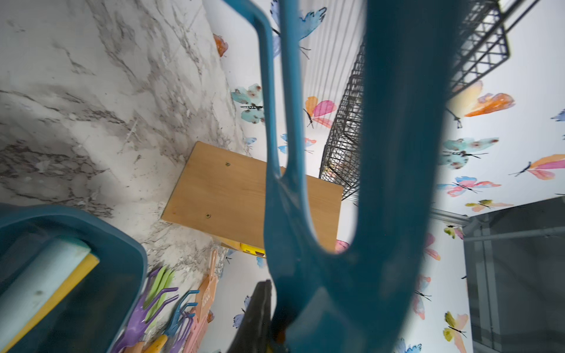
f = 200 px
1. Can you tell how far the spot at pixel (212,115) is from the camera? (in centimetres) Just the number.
42.4
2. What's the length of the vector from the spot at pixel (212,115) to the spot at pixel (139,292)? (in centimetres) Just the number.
32.2
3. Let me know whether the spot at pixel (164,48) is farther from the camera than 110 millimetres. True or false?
true
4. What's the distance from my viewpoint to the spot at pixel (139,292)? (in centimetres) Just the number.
21.3
